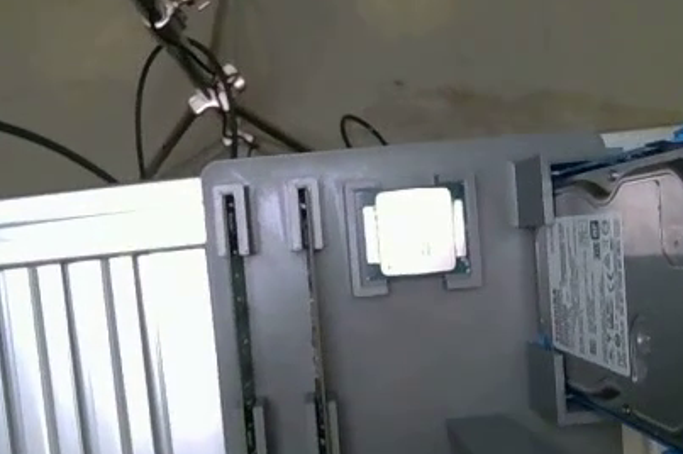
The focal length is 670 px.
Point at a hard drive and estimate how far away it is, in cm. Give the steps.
Location: (636, 268)
Edge pixels: (655, 152), (674, 446)
Apparent size = √((674 − 655)² + (446 − 152)²) = 295 px
True size ≈ 10.1 cm
Depth = focal length × true size ÷ apparent size = 670 × 10.1 ÷ 295 = 22.9 cm
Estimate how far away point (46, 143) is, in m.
0.55
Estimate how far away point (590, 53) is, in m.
1.18
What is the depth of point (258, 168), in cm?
34.4
